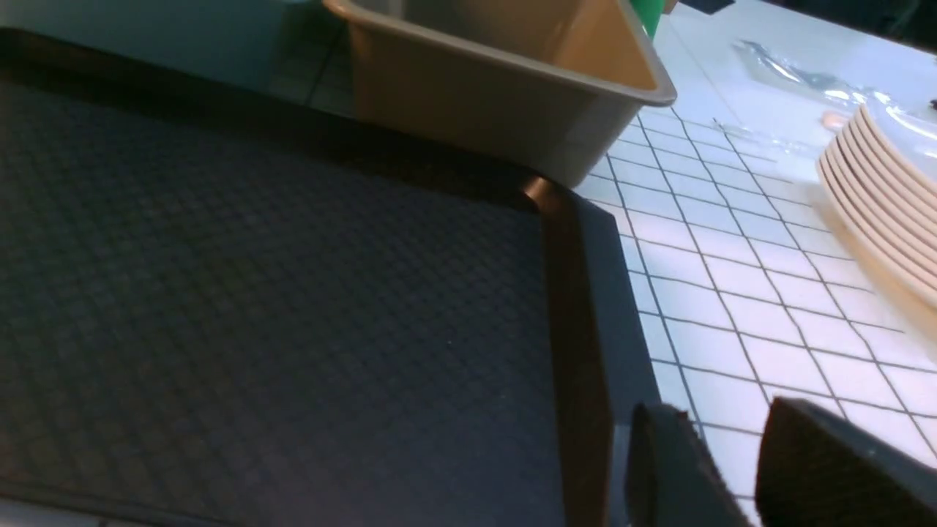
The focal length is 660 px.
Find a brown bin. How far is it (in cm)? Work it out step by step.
Position in the image: (498, 96)
Edge pixels: (353, 94), (676, 94)
Apparent size = 676 - 353 = 323 px
Real size: about 19.0 cm
Distance from the camera = focal length * real size / apparent size = 660 * 19.0 / 323 = 38.8 cm
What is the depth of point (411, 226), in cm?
36.5
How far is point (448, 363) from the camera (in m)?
0.291
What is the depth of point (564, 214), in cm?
38.4
